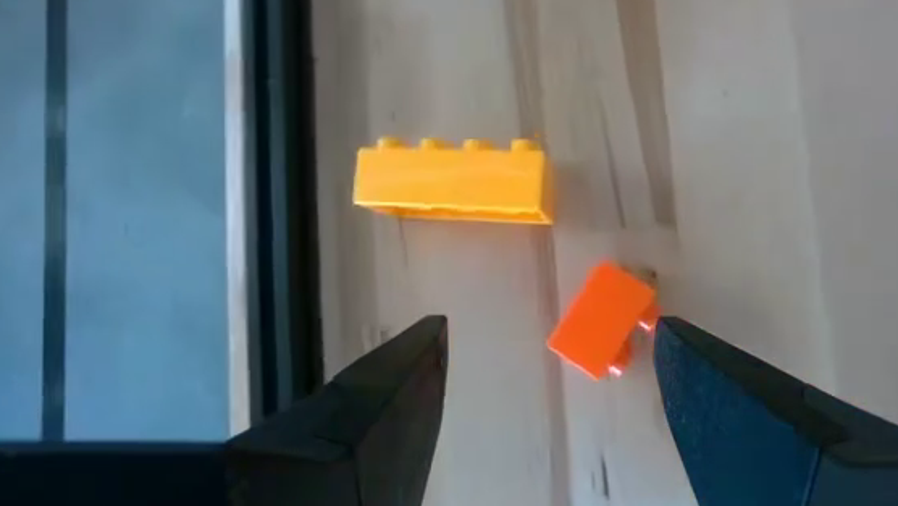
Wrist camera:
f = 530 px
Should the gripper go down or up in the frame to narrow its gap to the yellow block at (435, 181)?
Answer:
Up.
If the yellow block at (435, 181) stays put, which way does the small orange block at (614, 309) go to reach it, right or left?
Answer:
Left.
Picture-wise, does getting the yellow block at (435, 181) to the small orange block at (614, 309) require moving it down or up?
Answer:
Down.
